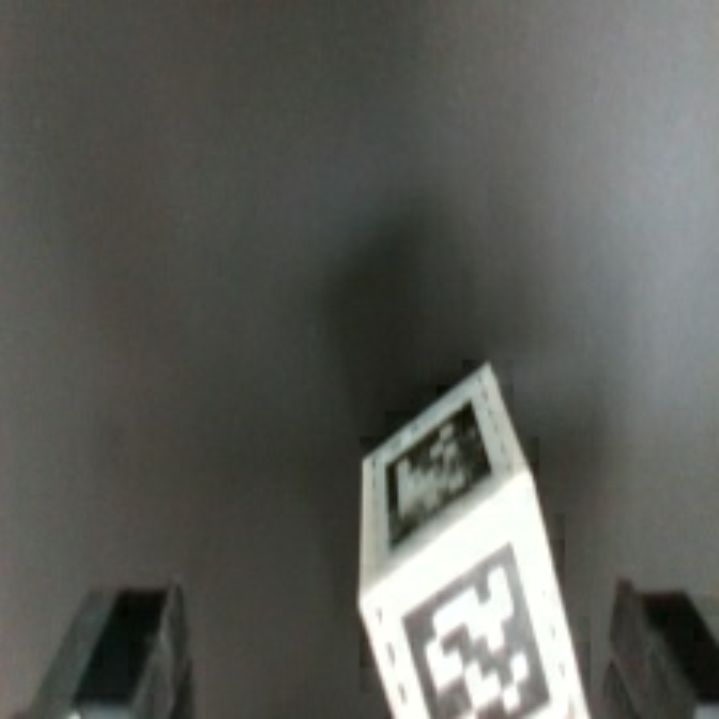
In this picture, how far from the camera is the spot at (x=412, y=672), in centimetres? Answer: Roughly 8.6 centimetres.
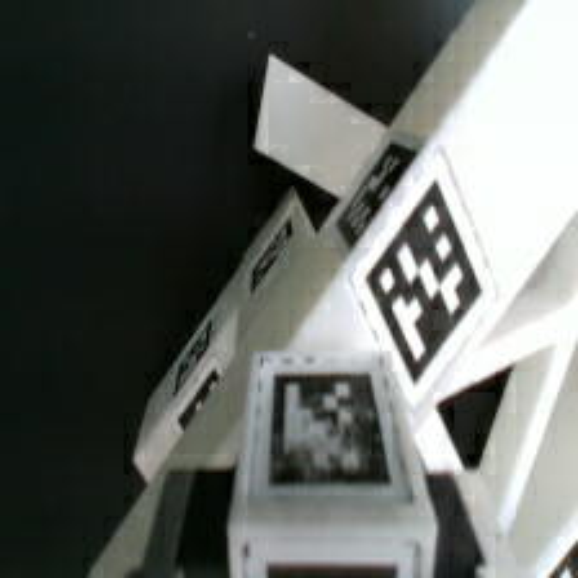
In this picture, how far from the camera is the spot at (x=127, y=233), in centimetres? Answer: Roughly 18.4 centimetres.
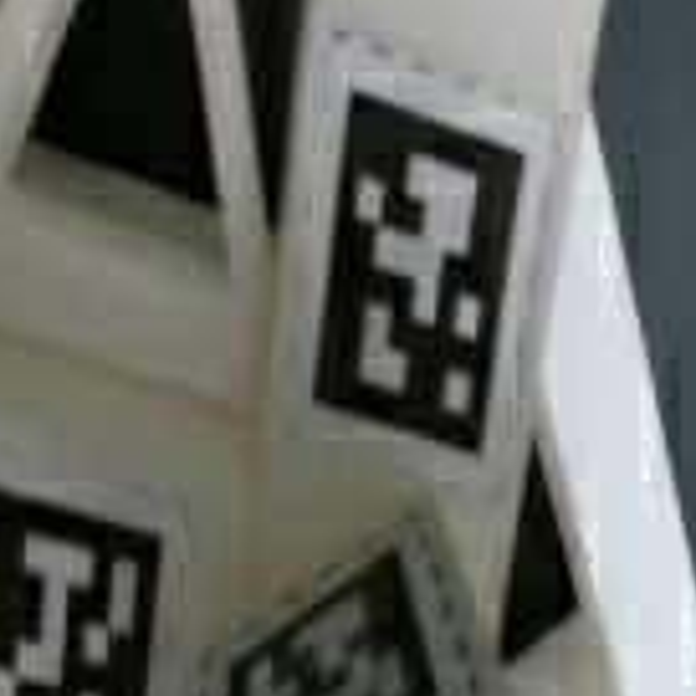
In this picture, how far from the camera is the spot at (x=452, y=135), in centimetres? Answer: Roughly 8.6 centimetres.
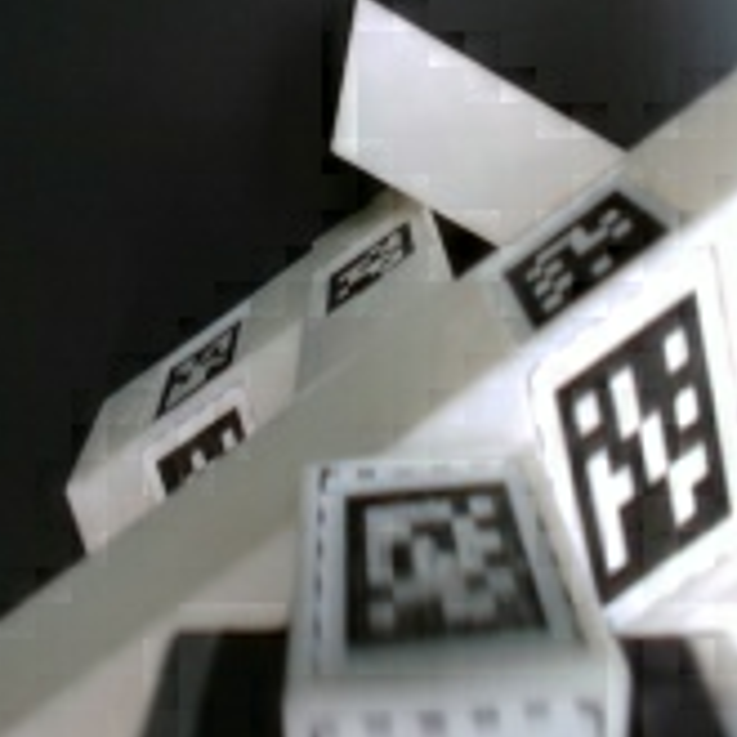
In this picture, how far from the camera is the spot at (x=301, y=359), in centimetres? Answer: Roughly 13.0 centimetres.
